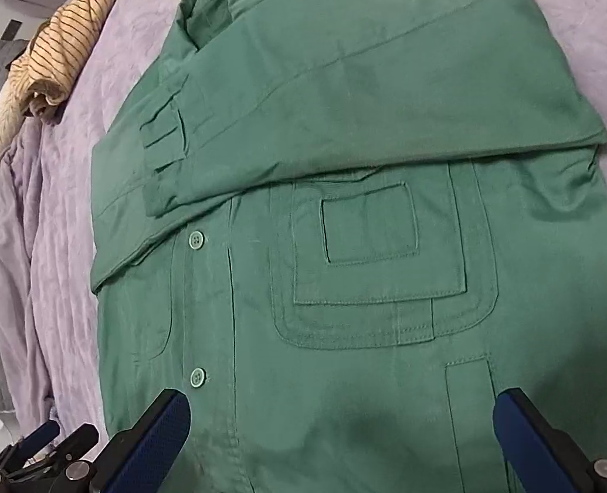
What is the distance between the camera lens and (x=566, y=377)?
0.122 meters

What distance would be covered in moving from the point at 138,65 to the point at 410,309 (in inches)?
18.80

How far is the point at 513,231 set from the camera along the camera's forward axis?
150 millimetres

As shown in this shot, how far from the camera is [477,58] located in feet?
0.527

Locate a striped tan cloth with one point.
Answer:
(57, 48)

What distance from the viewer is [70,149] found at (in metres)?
0.623

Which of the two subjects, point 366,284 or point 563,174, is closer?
point 563,174

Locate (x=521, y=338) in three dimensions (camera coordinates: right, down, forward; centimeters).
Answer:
(9.8, 4.0, 13.8)

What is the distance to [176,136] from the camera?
0.318m

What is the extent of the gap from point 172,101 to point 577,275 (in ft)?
1.177

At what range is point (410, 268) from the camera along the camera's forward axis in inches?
6.96

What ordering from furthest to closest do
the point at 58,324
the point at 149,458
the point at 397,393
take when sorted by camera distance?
1. the point at 58,324
2. the point at 397,393
3. the point at 149,458

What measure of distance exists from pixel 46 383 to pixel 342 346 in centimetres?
74.3

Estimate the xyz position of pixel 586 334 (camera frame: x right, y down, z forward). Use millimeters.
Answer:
(123, 35, 120)

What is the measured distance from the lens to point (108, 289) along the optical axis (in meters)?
0.388

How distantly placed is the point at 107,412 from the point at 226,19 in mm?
448

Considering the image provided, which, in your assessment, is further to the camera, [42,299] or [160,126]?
[42,299]

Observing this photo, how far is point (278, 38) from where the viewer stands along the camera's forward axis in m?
0.245
